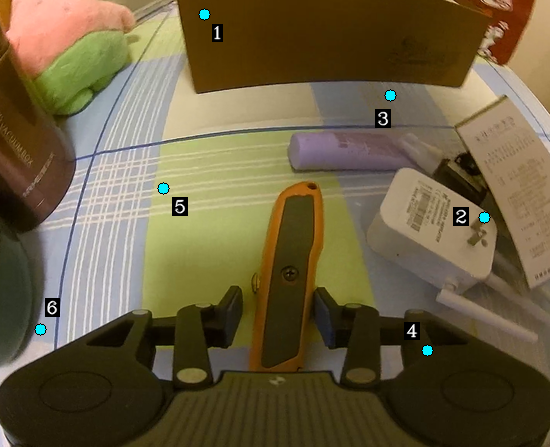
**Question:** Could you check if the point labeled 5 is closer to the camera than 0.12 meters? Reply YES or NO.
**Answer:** NO.

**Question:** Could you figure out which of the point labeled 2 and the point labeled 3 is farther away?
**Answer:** The point labeled 3.

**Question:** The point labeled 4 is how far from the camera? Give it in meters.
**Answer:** 0.065 meters.

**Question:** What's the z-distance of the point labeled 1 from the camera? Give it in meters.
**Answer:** 0.191 meters.

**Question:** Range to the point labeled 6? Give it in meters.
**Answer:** 0.149 meters.

